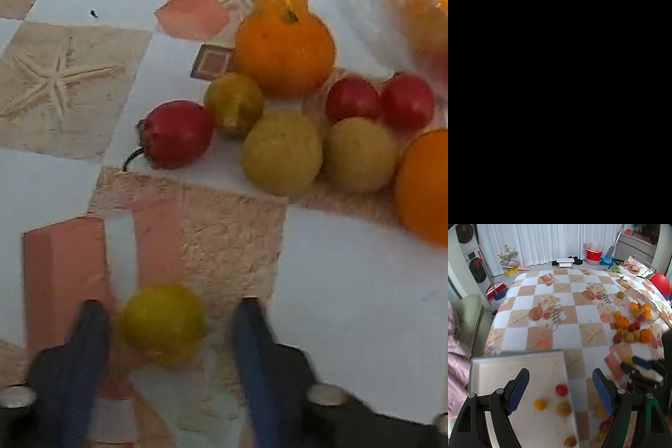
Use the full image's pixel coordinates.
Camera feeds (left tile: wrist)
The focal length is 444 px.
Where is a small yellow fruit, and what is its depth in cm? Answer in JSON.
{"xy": [163, 323], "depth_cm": 11.3}
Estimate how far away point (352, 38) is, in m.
0.172
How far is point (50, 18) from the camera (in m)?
0.184
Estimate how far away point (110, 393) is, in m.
0.119
